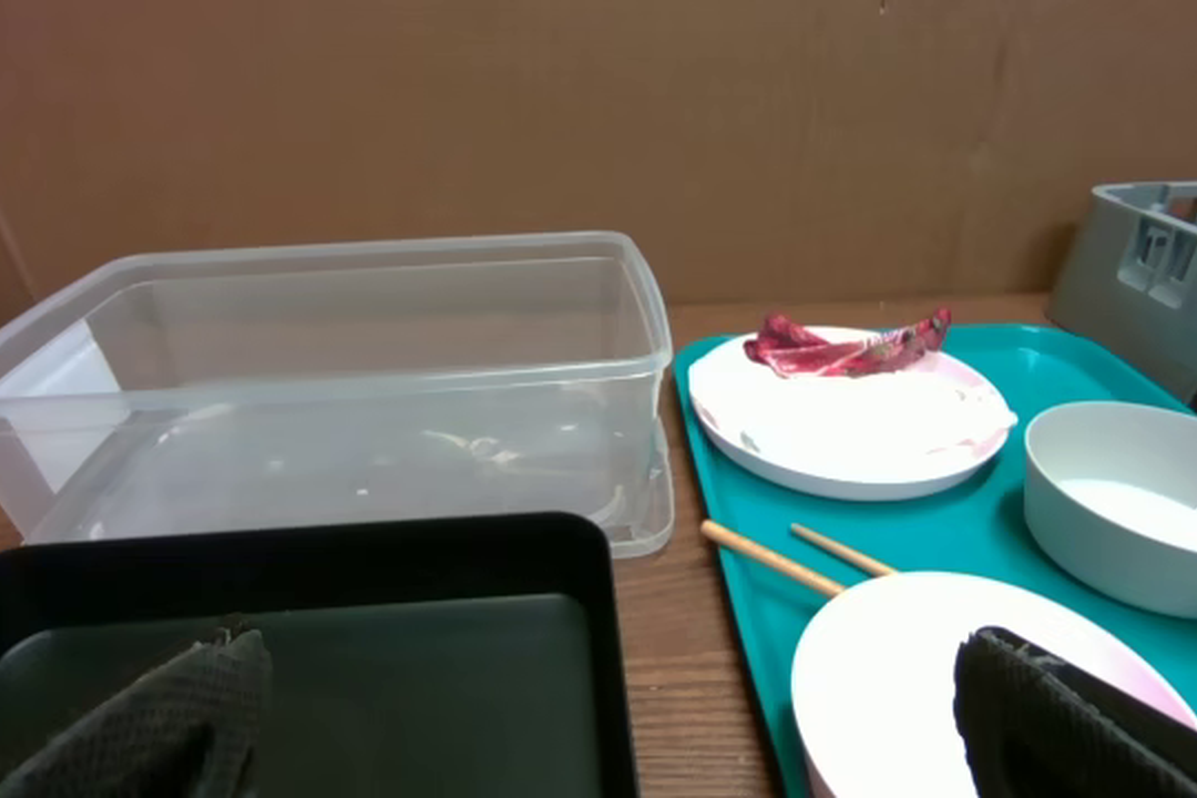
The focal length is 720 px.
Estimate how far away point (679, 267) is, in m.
0.613
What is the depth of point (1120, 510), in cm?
35.6
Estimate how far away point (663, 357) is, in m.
0.303
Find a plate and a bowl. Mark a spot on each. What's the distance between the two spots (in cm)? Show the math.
Plate: pixel (863, 440), depth ≈ 41.5 cm
Bowl: pixel (1173, 510), depth ≈ 35.6 cm
Difference in the image plane ≈ 14.0 cm
Depth difference = 41.5 − 35.6 = 5.9 cm
Distance = √(difference in the image plane² + depth difference²) = √(14.0² + 5.9²) = 15.2 cm
